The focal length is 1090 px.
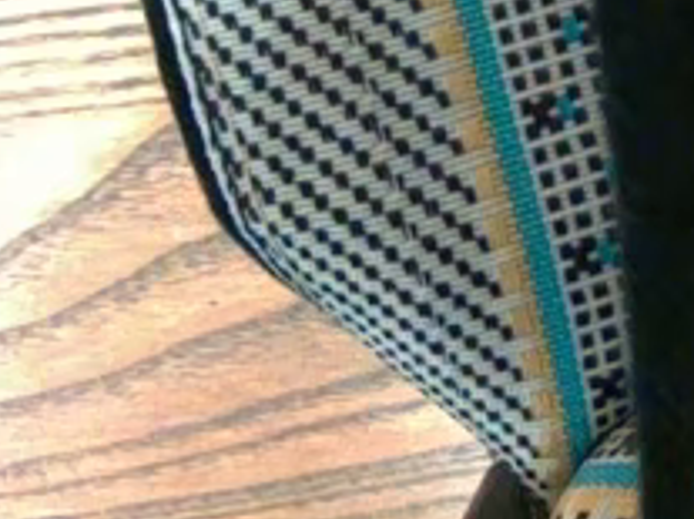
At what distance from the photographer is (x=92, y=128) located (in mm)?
148

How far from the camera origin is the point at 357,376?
0.531ft

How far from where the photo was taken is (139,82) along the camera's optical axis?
0.464ft

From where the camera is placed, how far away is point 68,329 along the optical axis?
171 mm

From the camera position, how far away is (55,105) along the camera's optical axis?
14.7cm

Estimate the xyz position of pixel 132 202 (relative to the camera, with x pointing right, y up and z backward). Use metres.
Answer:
(-0.027, 0.008, -0.153)

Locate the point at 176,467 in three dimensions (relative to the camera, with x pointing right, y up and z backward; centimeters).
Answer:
(-2.5, -3.2, -18.4)

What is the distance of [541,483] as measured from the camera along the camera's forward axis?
0.09 meters

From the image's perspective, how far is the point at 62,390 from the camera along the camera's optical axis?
179 mm

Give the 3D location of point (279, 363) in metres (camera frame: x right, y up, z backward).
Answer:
(-0.009, -0.015, -0.164)

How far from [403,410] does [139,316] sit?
0.04 meters

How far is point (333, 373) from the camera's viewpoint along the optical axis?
16.3 centimetres

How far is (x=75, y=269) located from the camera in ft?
0.54
